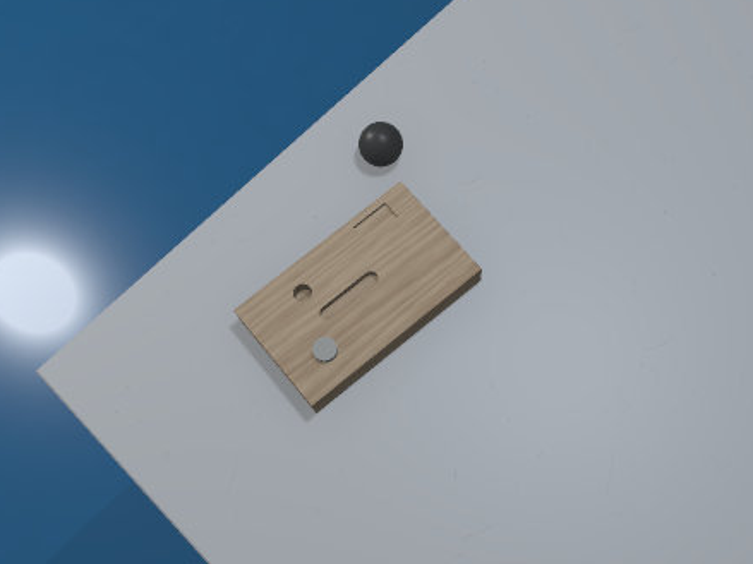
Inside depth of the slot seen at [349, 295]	1 centimetre
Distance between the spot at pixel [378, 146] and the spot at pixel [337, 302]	15 centimetres
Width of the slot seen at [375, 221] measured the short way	2 centimetres
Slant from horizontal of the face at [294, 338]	0 degrees
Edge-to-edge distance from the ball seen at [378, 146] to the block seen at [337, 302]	3 centimetres
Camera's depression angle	70 degrees
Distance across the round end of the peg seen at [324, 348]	2 centimetres
